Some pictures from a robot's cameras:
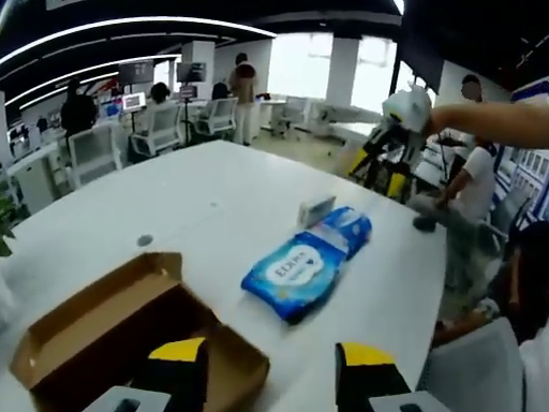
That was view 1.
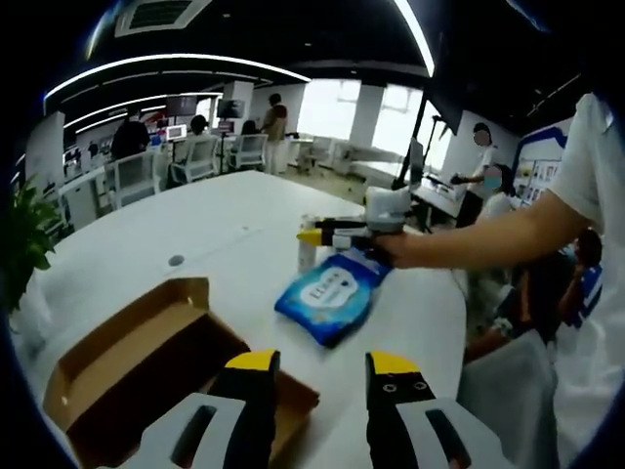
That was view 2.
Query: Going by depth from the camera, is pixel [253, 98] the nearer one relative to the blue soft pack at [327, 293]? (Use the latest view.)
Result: no
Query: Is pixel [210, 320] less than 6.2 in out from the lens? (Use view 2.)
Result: no
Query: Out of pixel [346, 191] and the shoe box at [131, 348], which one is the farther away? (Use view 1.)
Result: pixel [346, 191]
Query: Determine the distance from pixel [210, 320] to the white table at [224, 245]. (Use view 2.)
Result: 11.9 in
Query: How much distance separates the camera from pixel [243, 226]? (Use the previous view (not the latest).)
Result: 21.2 in
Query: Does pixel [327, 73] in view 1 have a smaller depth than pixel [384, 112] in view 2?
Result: no
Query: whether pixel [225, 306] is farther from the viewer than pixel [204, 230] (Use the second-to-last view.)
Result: no
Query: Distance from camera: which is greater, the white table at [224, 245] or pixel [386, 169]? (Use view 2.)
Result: pixel [386, 169]
